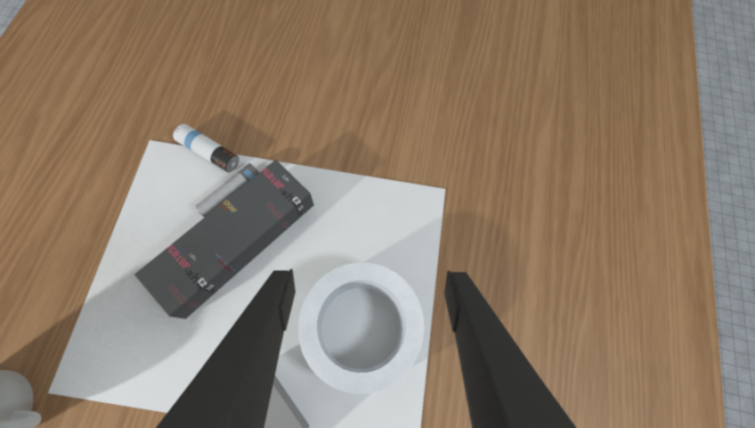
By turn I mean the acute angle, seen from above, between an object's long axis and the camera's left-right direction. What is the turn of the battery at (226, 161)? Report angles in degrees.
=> 31
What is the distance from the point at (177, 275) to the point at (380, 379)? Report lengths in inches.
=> 7.9
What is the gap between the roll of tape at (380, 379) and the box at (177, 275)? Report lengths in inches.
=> 2.8
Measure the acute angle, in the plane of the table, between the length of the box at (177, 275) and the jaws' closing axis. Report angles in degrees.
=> 46
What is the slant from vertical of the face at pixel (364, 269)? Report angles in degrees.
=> 90
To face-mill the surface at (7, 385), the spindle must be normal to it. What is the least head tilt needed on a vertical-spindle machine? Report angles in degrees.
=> 85
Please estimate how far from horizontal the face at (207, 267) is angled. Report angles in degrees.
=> 0
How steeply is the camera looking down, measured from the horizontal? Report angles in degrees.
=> 71
